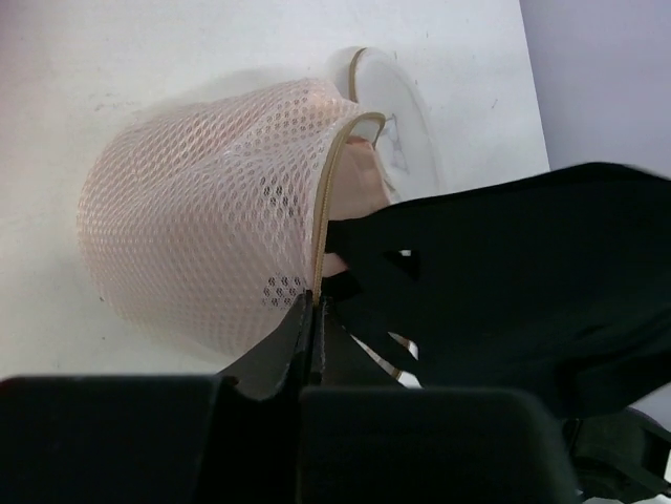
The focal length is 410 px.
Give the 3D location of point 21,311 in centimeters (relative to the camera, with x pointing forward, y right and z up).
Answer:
(21.2, -16.3, -2.9)

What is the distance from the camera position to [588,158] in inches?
23.69

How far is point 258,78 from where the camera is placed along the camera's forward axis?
30.1cm

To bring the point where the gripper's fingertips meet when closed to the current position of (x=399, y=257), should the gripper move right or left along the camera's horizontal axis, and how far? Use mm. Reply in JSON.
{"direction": "right", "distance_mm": 33}

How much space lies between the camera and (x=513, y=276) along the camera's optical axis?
6.15 inches

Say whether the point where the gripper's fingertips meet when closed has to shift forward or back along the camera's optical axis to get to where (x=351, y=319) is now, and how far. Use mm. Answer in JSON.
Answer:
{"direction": "forward", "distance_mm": 49}

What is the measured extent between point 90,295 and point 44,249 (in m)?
0.034

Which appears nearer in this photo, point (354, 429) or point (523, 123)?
point (354, 429)

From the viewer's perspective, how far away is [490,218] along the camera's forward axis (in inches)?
5.69

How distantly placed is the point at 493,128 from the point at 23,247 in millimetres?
487

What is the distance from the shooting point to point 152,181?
200 millimetres

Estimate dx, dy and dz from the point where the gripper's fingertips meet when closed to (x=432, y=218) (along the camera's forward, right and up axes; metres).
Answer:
(0.001, 0.042, 0.031)

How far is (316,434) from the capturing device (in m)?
0.031

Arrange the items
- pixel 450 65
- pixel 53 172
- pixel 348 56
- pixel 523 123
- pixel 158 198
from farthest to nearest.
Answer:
pixel 523 123 > pixel 450 65 > pixel 348 56 > pixel 53 172 > pixel 158 198

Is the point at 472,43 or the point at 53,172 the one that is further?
the point at 472,43

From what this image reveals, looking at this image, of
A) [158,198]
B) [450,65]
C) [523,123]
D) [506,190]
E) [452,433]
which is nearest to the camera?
[452,433]

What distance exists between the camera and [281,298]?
0.495 feet

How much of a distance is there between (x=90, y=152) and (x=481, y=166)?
40.7cm

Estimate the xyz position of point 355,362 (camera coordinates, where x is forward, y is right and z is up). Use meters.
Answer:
(0.086, 0.005, -0.023)

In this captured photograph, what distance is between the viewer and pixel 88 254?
0.726 feet

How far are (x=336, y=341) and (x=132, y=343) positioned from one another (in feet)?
0.633

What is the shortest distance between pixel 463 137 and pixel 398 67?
0.118 meters

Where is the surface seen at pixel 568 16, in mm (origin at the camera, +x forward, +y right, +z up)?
(558, 323, 328)

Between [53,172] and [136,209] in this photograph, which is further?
[53,172]

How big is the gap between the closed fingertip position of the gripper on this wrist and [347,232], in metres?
0.033

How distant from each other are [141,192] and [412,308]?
5.55 inches

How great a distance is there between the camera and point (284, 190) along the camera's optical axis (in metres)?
0.147
